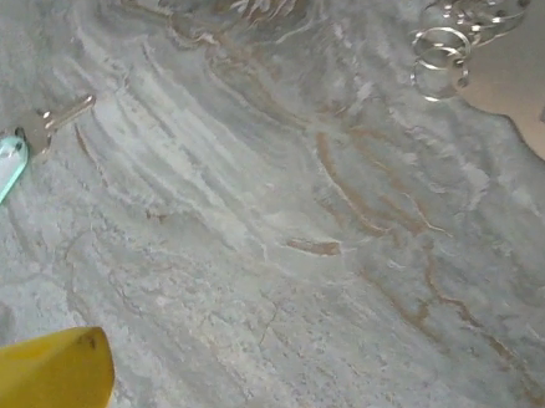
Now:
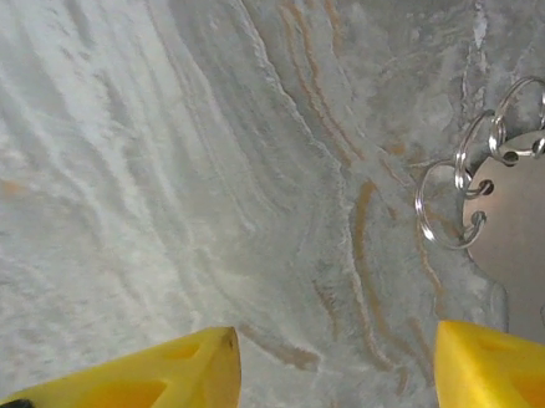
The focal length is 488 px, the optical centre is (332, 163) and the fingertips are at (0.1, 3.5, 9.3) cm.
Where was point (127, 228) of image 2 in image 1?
[215, 213]
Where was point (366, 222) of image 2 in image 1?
[327, 153]
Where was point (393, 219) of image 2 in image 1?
[341, 145]
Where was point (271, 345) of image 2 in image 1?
[308, 247]
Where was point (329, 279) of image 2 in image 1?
[322, 194]
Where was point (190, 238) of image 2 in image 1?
[245, 204]
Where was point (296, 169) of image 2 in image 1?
[281, 145]
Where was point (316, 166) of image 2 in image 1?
[289, 138]
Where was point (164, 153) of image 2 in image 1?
[218, 168]
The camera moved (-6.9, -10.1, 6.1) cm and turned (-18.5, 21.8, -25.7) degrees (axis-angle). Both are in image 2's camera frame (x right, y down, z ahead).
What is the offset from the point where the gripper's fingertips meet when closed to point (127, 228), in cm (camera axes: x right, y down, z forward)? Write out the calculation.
Match in image 1: (215, 213)
Lens distortion: small
Corrected for the turn = (215, 213) rotated by (18.5, -21.8, 25.7) degrees = (8, -68)
Parallax in y = -68 - 228 = -296 px
Pixels from centre = -68 - 163 = -231 px
Depth = (focal length * move down - pixels from centre * move ahead) / parallax = (488 * (-10.1) - (-231) * 6.1) / (-296) = (-4928.8 - (-1409.1)) / (-296) = -3519.7 / (-296) = 11.9 cm
Right of the camera = (x - centre x) * depth / focal length = (127 - 332) * 11.9 / 488 = -5.0 cm
Down from the camera = (y - centre y) * depth / focal length = (228 - 163) * 11.9 / 488 = 1.6 cm
Offset = (right, down, depth) - fingertips = (-5.0, 1.6, 11.9) - (0.1, 3.5, 9.3) = (-5.1, -1.9, 2.6) cm
Is that point where the fingertips would close? no
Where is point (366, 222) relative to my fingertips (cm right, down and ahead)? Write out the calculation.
Match in image 1: (327, 153)
Lens distortion: small
Corrected for the turn = (327, 153) rotated by (18.5, -21.8, 25.7) degrees = (174, -62)
Parallax in y = -62 - 222 = -284 px
Pixels from centre = -62 - 163 = -225 px
Depth = (focal length * move down - pixels from centre * move ahead) / parallax = (488 * (-10.1) - (-225) * 6.1) / (-284) = (-4928.8 - (-1372.5)) / (-284) = -3556.3 / (-284) = 12.5 cm
Right of the camera = (x - centre x) * depth / focal length = (366 - 332) * 12.5 / 488 = 0.9 cm
Down from the camera = (y - centre y) * depth / focal length = (222 - 163) * 12.5 / 488 = 1.5 cm
Offset = (right, down, depth) - fingertips = (0.9, 1.5, 12.5) - (0.1, 3.5, 9.3) = (0.8, -2.0, 3.2) cm
Is that point where the fingertips would close? no
